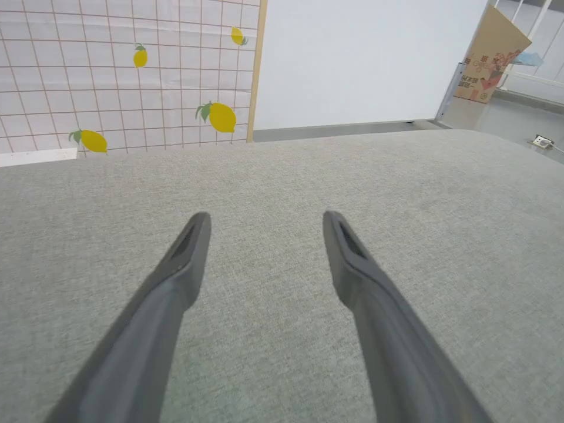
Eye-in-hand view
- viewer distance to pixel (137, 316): 0.06 m
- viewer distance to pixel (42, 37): 0.50 m
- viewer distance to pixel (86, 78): 0.58 m
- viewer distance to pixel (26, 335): 0.11 m
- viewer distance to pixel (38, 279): 0.13 m
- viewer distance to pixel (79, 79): 0.58 m
